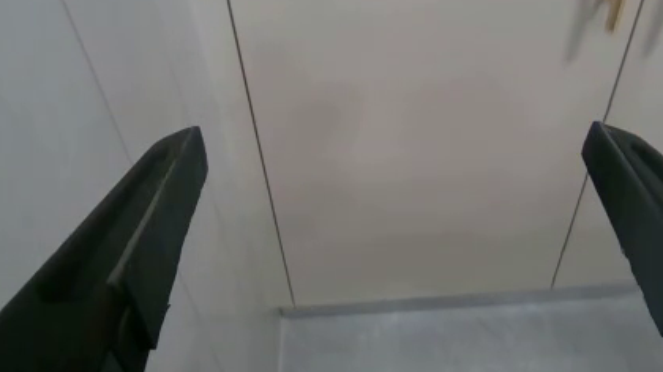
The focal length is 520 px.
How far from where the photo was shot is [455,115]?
0.550 m

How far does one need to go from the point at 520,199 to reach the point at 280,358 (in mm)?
440

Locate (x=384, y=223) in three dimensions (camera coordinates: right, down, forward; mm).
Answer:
(69, 47, 659)

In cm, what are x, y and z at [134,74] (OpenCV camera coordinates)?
(-12.0, -6.9, 32.0)

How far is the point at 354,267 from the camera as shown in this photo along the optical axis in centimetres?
71.9

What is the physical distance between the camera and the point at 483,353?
80.8cm

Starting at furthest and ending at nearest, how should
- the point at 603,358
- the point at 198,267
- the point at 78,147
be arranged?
the point at 603,358 > the point at 198,267 > the point at 78,147

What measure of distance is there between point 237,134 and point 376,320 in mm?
439

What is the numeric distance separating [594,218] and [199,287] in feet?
1.702

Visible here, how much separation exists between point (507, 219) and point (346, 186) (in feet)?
0.736

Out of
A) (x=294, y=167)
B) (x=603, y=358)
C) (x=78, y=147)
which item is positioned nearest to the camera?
(x=78, y=147)

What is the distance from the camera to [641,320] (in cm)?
81.7

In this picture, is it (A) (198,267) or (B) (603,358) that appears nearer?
(A) (198,267)

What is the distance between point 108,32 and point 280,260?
45.7 centimetres

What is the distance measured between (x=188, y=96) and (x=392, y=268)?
40.6 cm

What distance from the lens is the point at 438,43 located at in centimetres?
49.1

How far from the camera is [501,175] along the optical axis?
612 mm

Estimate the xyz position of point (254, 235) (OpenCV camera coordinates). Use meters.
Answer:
(-0.096, 0.062, 0.661)

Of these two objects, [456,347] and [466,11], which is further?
[456,347]

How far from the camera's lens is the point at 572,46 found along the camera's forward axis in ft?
1.636

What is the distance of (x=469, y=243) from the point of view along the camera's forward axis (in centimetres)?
69.6

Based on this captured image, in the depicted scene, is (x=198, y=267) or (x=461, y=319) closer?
(x=198, y=267)

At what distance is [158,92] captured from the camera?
0.357m
